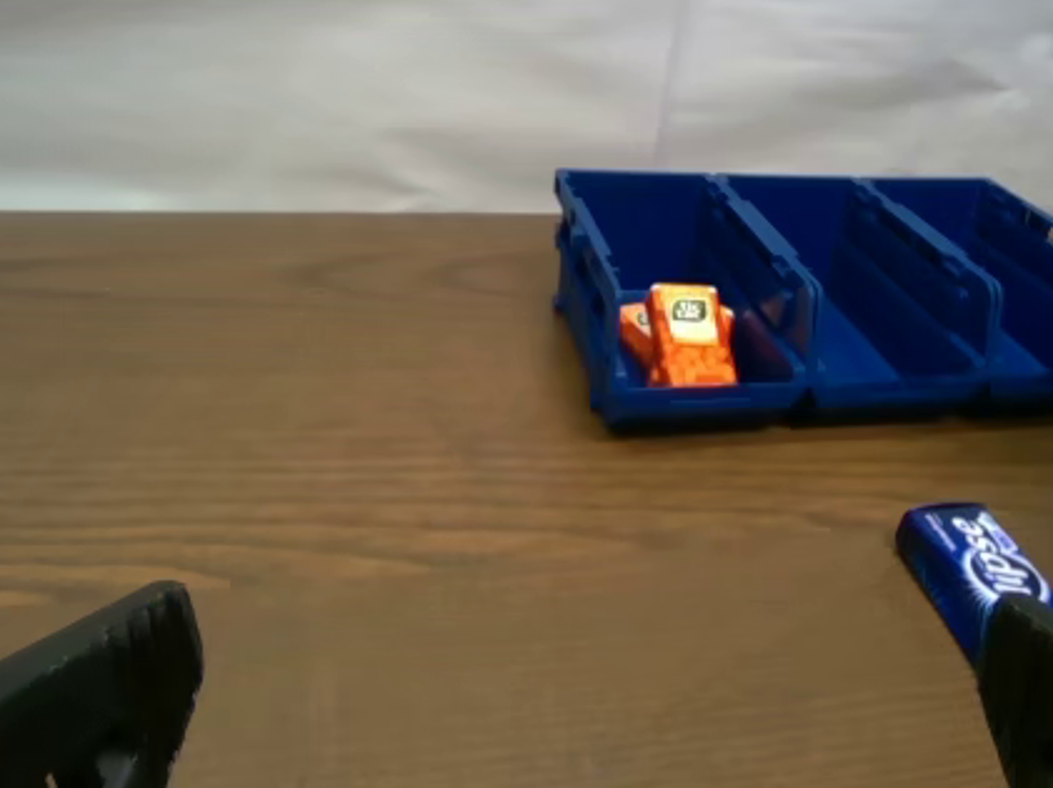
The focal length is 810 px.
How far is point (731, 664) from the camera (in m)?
0.30
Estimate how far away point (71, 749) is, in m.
0.08
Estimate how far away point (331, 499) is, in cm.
34.9
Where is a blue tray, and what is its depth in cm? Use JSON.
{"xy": [916, 291], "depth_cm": 45.3}
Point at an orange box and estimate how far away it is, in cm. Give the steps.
Position in the image: (694, 336)
Edge pixels: (654, 335), (729, 332)
Apparent span = √((729 − 654)² + (335 − 332)²) = 75 px
Physical span ≈ 3.9 cm
Distance = focal length × physical span / apparent span = 810 × 3.9 / 75 = 42.1 cm
